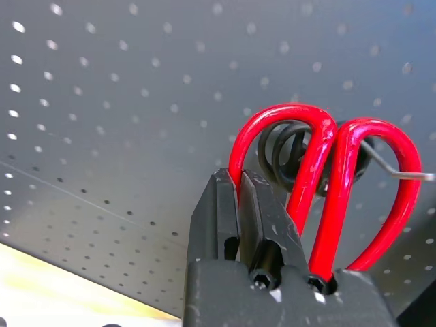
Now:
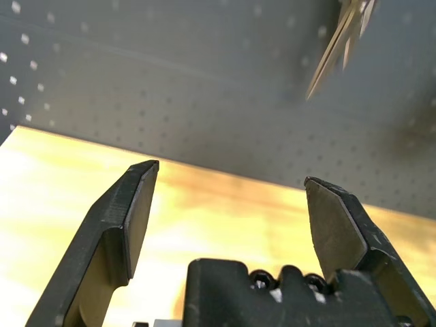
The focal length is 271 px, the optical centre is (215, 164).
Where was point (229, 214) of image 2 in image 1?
out of view
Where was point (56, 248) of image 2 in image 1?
out of view
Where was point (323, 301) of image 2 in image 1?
on the gripper
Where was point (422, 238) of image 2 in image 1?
out of view
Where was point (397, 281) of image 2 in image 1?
on the gripper
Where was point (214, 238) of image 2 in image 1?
out of view
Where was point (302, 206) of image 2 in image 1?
out of view
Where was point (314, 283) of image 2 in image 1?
on the gripper
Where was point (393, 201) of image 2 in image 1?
out of view
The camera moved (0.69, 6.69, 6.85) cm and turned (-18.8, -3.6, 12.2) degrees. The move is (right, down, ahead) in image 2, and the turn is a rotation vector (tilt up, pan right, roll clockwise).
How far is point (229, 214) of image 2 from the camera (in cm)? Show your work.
Match in image 1: out of view, so can't triangulate
Depth ≈ 28.3 cm
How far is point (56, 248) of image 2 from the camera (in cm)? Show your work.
Match in image 1: out of view, so can't triangulate
Depth ≈ 23.5 cm
